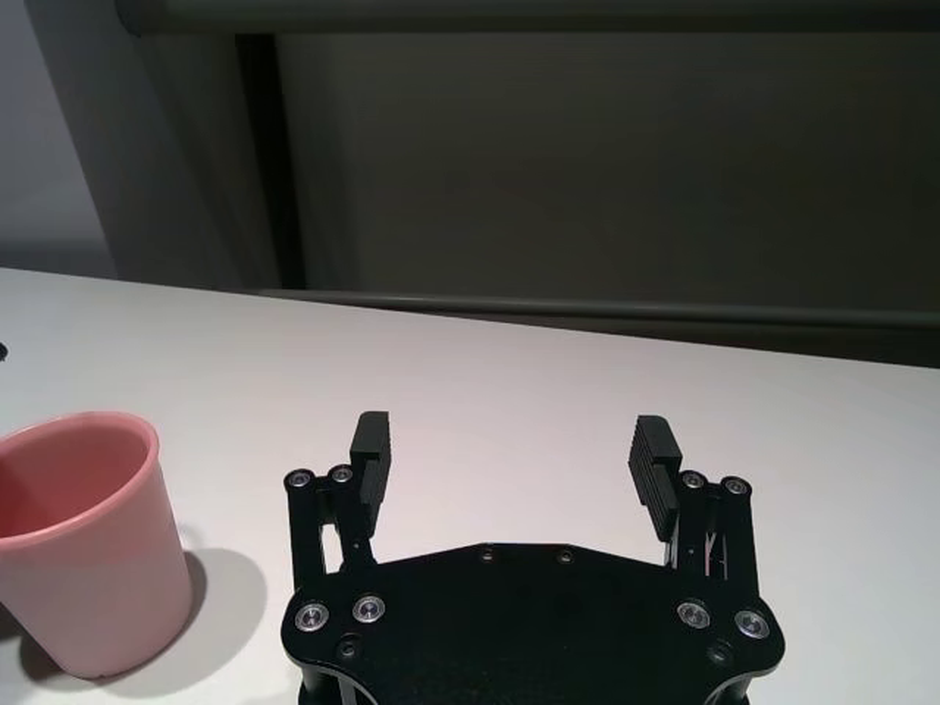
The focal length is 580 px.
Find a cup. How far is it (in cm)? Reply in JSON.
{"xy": [81, 545], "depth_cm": 18.5}
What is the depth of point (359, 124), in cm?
85.7
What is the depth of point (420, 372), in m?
0.41
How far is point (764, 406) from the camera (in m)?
0.37
